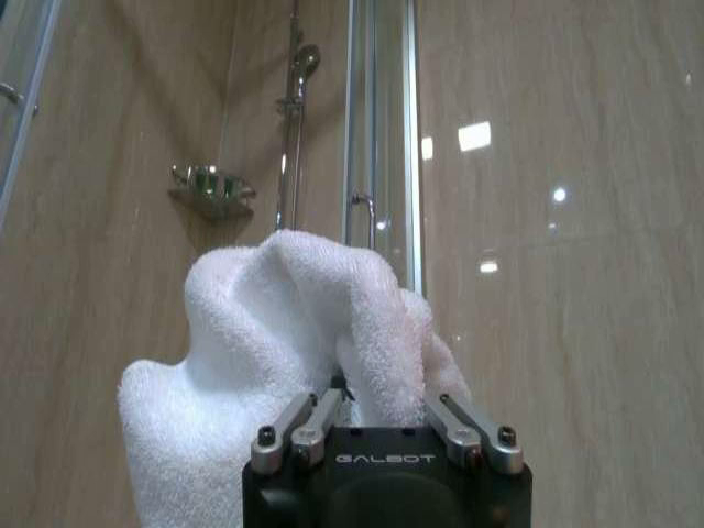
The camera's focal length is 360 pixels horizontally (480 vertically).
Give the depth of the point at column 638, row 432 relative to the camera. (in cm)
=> 60.9 cm.
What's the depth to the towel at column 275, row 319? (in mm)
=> 208 mm.
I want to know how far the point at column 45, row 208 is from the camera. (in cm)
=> 72.5 cm.
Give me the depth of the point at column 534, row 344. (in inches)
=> 27.6 in.
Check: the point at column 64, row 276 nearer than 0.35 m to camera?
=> No.
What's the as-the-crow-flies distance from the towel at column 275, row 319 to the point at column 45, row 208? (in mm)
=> 791 mm.
